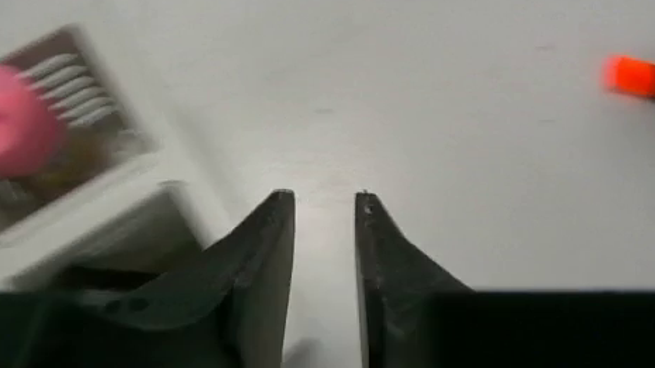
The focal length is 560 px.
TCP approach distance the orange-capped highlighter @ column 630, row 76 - 214 millimeters
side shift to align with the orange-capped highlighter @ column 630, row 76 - Right 216 millimeters
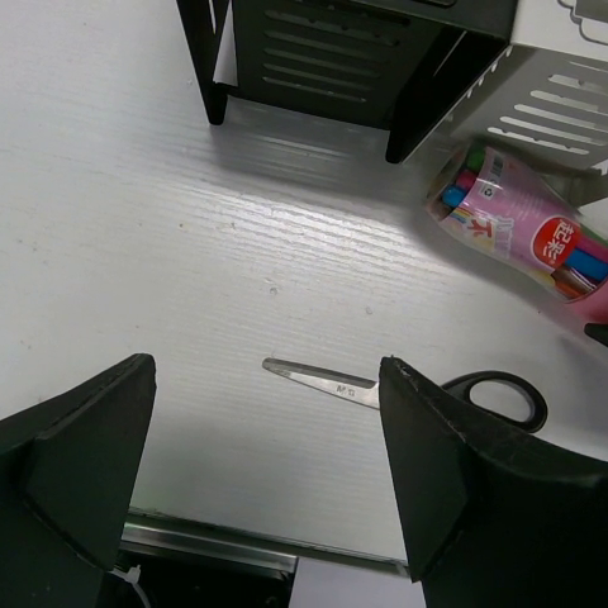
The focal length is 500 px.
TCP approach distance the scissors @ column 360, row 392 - 58 millimeters
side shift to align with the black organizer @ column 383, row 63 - Right 45 millimeters
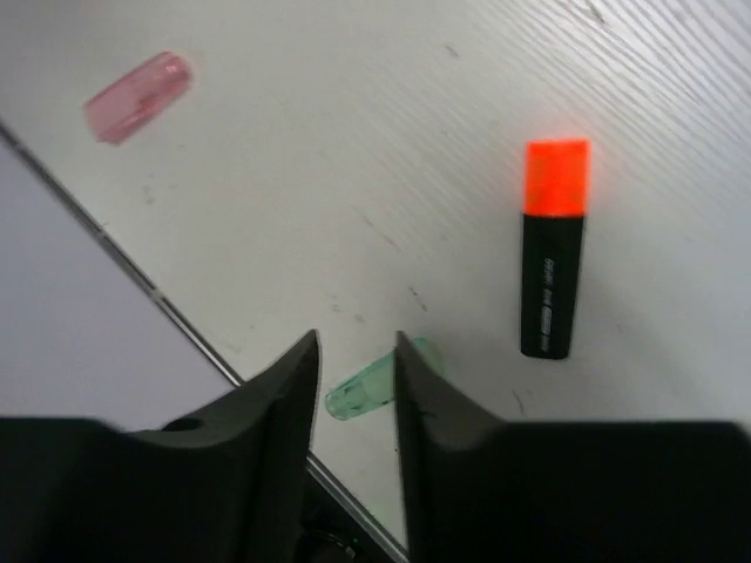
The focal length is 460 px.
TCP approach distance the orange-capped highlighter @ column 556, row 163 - 87 millimeters
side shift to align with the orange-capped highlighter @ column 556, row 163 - Right 84 millimeters
